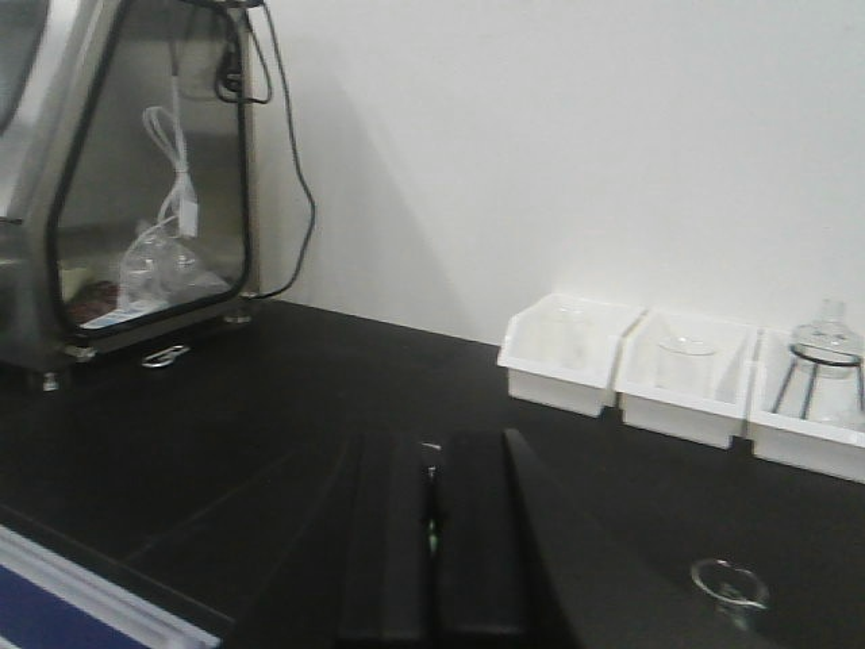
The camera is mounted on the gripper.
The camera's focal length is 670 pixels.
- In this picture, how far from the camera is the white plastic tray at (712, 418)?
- 83.2 centimeters.
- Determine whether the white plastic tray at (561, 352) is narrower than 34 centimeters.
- Yes.
